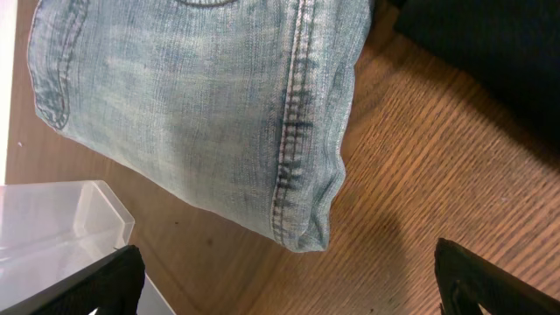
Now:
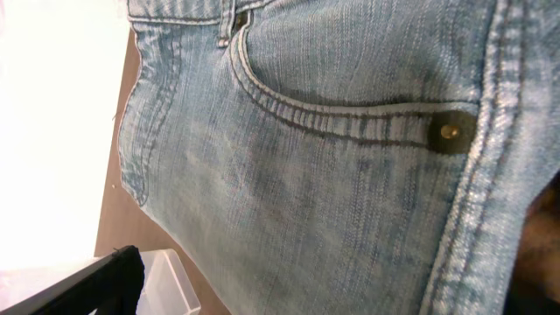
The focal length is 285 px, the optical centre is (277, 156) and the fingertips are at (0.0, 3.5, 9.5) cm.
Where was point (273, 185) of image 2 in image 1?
[189, 59]
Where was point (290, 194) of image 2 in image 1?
[203, 60]
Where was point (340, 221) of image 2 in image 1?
[240, 61]
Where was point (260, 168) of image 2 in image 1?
[177, 48]
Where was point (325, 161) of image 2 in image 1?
[226, 23]
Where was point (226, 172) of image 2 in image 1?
[148, 60]
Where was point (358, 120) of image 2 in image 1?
out of view
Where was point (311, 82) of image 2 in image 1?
out of view
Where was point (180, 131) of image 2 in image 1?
[99, 41]
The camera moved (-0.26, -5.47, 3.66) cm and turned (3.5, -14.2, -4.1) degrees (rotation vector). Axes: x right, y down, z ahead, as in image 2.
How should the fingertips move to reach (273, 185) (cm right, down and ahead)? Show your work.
Match in image 1: (189, 59)
Lens distortion: small
Without the rotation = (189, 59) rotated by (-3.5, 14.2, 4.1) degrees = (269, 78)
Parallax in y = 78 - 185 = -107 px
Pixels from centre = 78 - 156 = -78 px
Depth = (focal length · move down - pixels from centre · move ahead) / parallax = (285 · (-5.47) - (-78) · 3.66) / (-107) = (-1558.95 - (-285.48)) / (-107) = -1273.47 / (-107) = 11.9 cm
Right of the camera = (x - centre x) · depth / focal length = (273 - 277) · 11.9 / 285 = -0.2 cm
Down from the camera = (y - centre y) · depth / focal length = (185 - 156) · 11.9 / 285 = 1.2 cm
Offset = (right, down, depth) - fingertips = (-0.2, 1.2, 11.9) - (0.0, 3.5, 9.5) = (-0.2, -2.3, 2.4) cm
Between the fingers? no
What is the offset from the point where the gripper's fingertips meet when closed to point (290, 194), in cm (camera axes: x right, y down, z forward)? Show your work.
Match in image 1: (203, 60)
Lens distortion: small
Without the rotation = (203, 60) rotated by (-3.5, 14.2, 4.1) degrees = (282, 79)
Parallax in y = 79 - 194 = -115 px
Pixels from centre = 79 - 156 = -77 px
Depth = (focal length · move down - pixels from centre · move ahead) / parallax = (285 · (-5.47) - (-77) · 3.66) / (-115) = (-1558.95 - (-281.82)) / (-115) = -1277.13 / (-115) = 11.1 cm
Right of the camera = (x - centre x) · depth / focal length = (290 - 277) · 11.1 / 285 = 0.5 cm
Down from the camera = (y - centre y) · depth / focal length = (194 - 156) · 11.1 / 285 = 1.5 cm
Offset = (right, down, depth) - fingertips = (0.5, 1.5, 11.1) - (0.0, 3.5, 9.5) = (0.5, -2.0, 1.6) cm
Between the fingers? no
